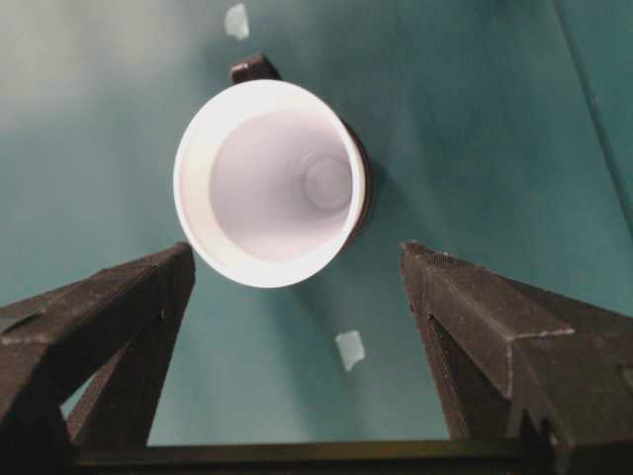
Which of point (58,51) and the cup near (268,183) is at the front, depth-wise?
the cup near (268,183)

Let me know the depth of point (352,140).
around 0.252 meters

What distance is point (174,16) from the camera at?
around 0.344 meters

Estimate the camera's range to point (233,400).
around 0.347 meters

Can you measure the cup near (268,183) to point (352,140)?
around 0.065 meters

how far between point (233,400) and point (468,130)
around 0.188 meters

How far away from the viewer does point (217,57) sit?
around 0.342 meters

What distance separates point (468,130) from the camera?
around 0.325 meters

